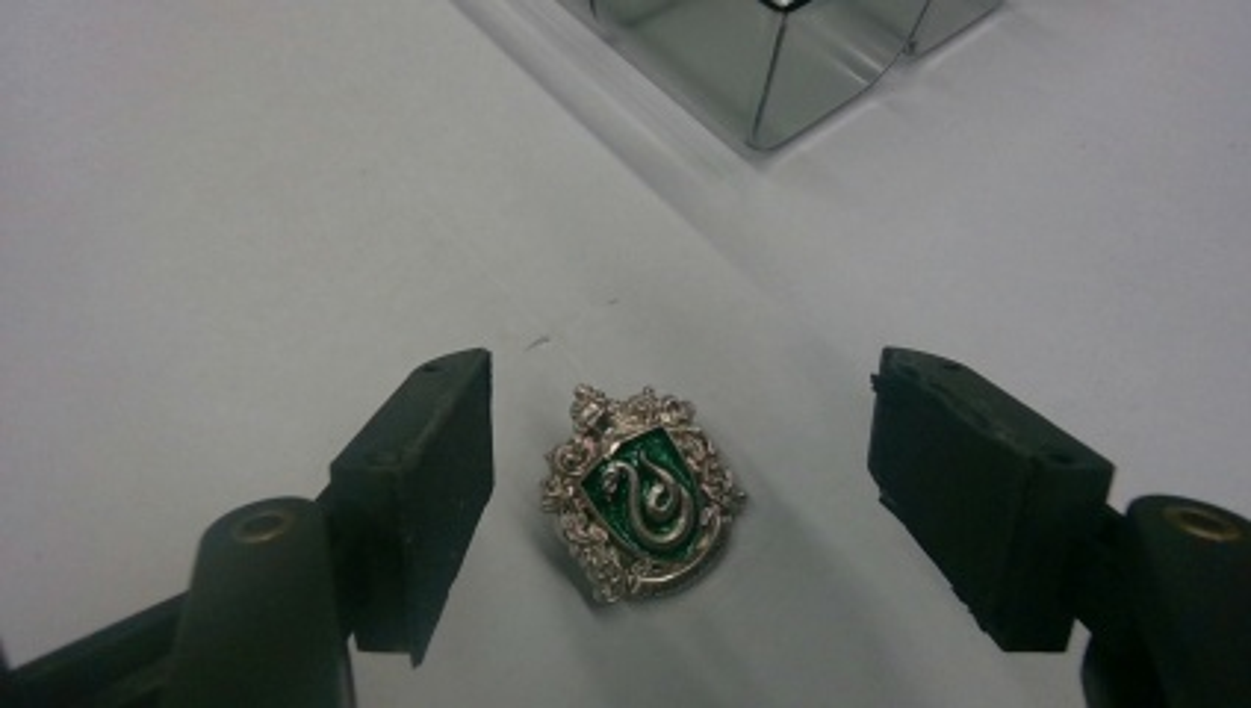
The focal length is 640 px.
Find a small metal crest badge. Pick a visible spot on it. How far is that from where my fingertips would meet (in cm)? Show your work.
Where the fingertips would meet: pixel (674, 402), depth ≈ 11.2 cm
Small metal crest badge: pixel (644, 500), depth ≈ 11.6 cm
Ahead = object depth − fingertip depth = 11.6 − 11.2 = 0.4 cm
Right of the fingertips ≈ -0.5 cm
Down from the fingertips ≈ 1.8 cm
Total distance = √(ahead² + right² + down²) = √(0.4² + (-0.5)² + 1.8²) = 1.9 cm
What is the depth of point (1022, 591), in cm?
6.5
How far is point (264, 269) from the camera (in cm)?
14.8
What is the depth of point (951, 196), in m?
0.161
